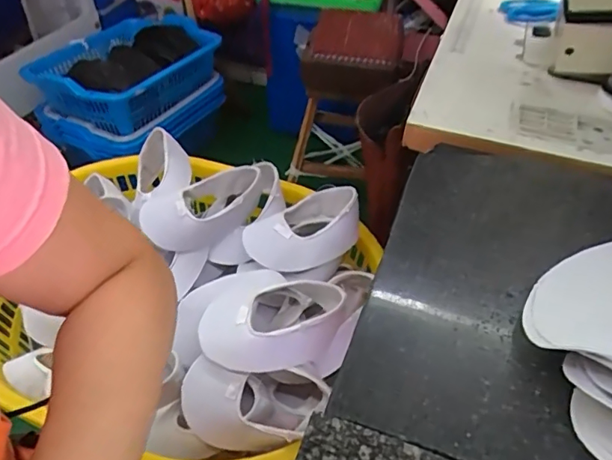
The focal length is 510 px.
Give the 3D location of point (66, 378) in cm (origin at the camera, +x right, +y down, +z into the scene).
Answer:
(-13.6, 8.5, 29.0)

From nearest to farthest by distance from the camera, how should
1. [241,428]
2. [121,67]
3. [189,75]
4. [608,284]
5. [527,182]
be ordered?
[608,284] < [527,182] < [241,428] < [121,67] < [189,75]

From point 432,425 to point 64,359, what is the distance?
0.766ft

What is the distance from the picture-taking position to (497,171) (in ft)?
1.742

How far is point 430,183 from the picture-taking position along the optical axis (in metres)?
0.524

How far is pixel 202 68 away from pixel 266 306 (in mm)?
1137

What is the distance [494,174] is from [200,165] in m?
0.519

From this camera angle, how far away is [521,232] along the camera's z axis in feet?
1.528

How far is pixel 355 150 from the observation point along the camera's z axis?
5.207 ft

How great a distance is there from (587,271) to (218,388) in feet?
1.307

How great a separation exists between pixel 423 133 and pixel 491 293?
0.910ft

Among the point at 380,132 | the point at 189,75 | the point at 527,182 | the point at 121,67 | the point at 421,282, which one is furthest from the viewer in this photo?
the point at 189,75

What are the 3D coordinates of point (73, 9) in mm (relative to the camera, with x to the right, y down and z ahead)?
(-771, -731, 1688)

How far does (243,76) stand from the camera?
217.9 centimetres

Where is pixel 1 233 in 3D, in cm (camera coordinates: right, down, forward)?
(-15.6, 0.2, 26.1)

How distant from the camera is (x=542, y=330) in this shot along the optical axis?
37.0 centimetres

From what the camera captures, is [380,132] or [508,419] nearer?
[508,419]

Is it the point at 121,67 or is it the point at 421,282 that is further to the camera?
the point at 121,67

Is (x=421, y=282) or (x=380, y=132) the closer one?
(x=421, y=282)

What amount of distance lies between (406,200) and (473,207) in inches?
2.55

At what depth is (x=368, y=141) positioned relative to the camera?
2.410ft

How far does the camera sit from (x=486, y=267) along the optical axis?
446 millimetres

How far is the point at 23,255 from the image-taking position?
276 millimetres
